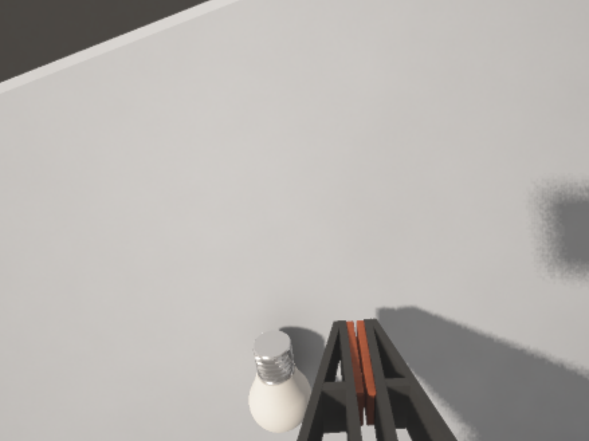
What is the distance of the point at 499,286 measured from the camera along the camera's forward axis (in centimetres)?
13.9

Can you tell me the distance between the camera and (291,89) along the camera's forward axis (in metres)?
0.11

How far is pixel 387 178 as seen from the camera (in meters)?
0.12

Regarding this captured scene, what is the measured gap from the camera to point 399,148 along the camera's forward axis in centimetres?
11.4

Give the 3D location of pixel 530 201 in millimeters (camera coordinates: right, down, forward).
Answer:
(69, -6, 123)

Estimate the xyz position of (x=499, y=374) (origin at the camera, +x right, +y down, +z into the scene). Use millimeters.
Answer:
(77, 58, 160)

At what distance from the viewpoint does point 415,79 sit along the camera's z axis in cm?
10.5

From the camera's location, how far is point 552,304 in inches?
5.64

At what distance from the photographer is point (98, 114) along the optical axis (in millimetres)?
109

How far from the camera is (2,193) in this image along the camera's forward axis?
12.0 centimetres

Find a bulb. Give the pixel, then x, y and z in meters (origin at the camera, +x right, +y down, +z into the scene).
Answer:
(278, 385), at (-0.005, 0.050, 0.136)

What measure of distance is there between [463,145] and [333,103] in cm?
3.7
